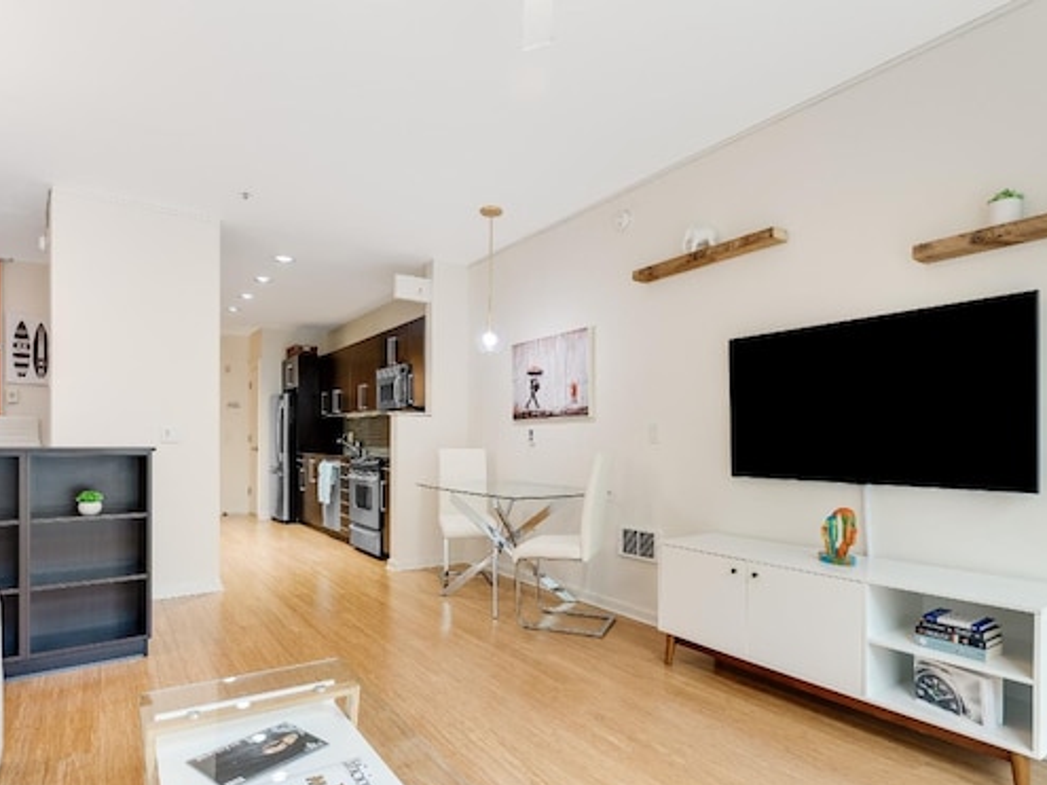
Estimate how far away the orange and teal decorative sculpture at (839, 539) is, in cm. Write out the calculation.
Endpoints: (840, 506), (838, 565)
Actual size: about 23.5 cm
Size in the image = sqrt((840 - 838)^2 + (565 - 506)^2) = 59 px
Focal length: about 630 px
Distance = focal length * actual size / size in the image = 630 * 23.5 / 59 = 250.9 cm
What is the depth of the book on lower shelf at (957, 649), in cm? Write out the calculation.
Endpoints: (915, 641), (1001, 645)
Actual size: about 28.9 cm
Size in the image = sqrt((1001 - 915)^2 + (645 - 641)^2) = 86 px
Distance = focal length * actual size / size in the image = 630 * 28.9 / 86 = 211.7 cm
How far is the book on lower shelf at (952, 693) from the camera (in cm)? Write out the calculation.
Endpoints: (912, 679), (1003, 706)
Actual size: about 31.4 cm
Size in the image = sqrt((1003 - 912)^2 + (706 - 679)^2) = 95 px
Distance = focal length * actual size / size in the image = 630 * 31.4 / 95 = 208.2 cm
